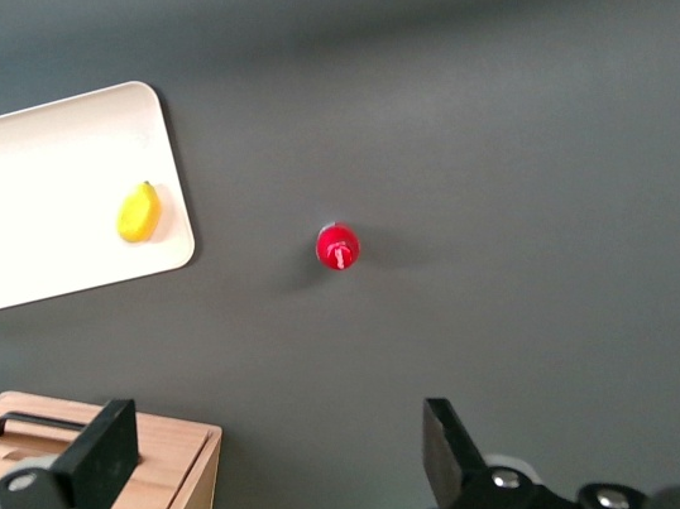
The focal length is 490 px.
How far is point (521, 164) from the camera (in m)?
0.669
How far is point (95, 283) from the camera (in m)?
0.701
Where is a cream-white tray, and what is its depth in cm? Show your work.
Pixel: (9, 215)
Endpoints: (28, 109), (75, 292)
Span in pixels = sqrt((75 - 28)^2 + (292 - 109)^2) = 189 px
Physical span: about 26.8 cm
Distance from the camera = focal length * physical span / span in pixels = 490 * 26.8 / 189 = 69.5 cm
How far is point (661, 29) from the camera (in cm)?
64.7
